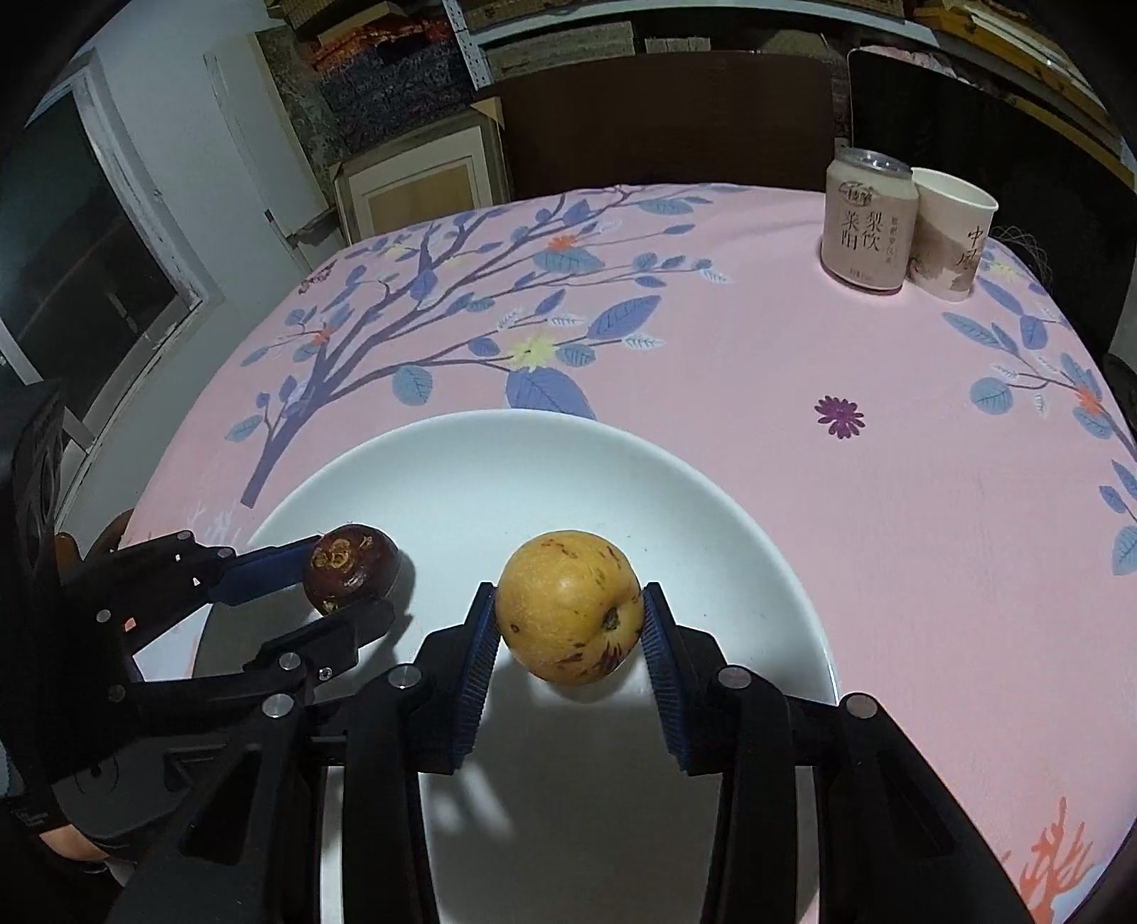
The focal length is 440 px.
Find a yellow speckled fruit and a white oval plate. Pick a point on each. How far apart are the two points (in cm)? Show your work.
Yellow speckled fruit: at (570, 601), depth ≈ 10.5 cm
White oval plate: at (570, 816), depth ≈ 11.3 cm
Offset in the image plane ≈ 8.0 cm
Depth offset = 11.3 − 10.5 = 0.8 cm
Straight-line distance = √(offset in the image plane² + depth offset²) = √(8.0² + 0.8²) = 8.0 cm
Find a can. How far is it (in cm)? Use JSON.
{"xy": [870, 190], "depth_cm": 16.9}
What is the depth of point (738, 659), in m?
0.123
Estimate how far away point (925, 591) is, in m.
0.127
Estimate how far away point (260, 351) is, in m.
0.371
